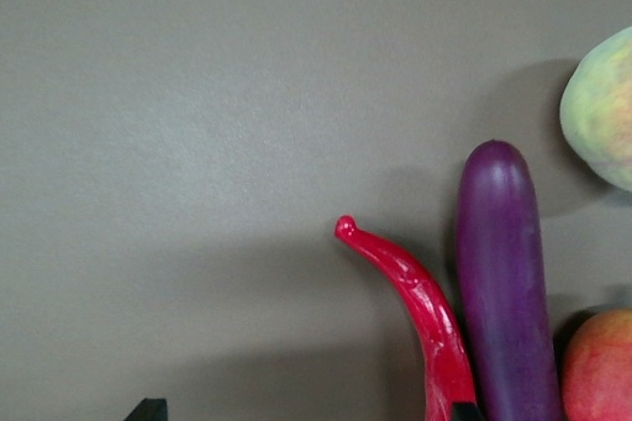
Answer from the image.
Prompt: If you kept only the pixel columns with index below width / 2, would the purple eggplant still be visible?
Response: no

Prompt: If a loop walks image rows from top to bottom, which of the purple eggplant or the red chili pepper at (448, 373) does it hit last?
Response: the red chili pepper

Prompt: Cutting away the image from the bottom up, is the purple eggplant gone before the red chili pepper at (448, 373)?
Response: no

